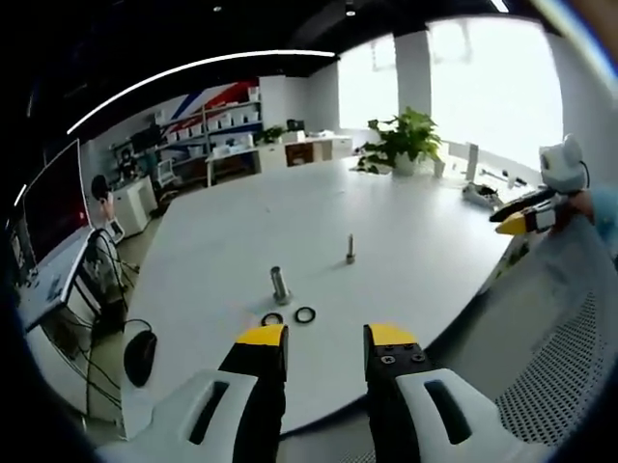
Prompt: In this picture, how far from the camera is the thick stud at (280, 285)? Tell me briefly.
Response: 0.31 m, roughly.

Prompt: Can you tell me which is farther away, the white table at (425, 231) or the surface at (399, 166)? Tell me briefly.
Response: The surface at (399, 166) is the farther one.

Prompt: The surface at (156, 215) and the surface at (419, 95): which of them is farther from the lens? Tell me briefly.
Response: The surface at (156, 215) is further.

Prompt: which is deeper the surface at (329, 69) or the surface at (203, 325)
Tell me briefly.
Response: The surface at (329, 69) is farther.

Prompt: Compute the depth of the surface at (249, 93) in camera coordinates. Tell me briefly.
Response: The depth is 4.18 m.

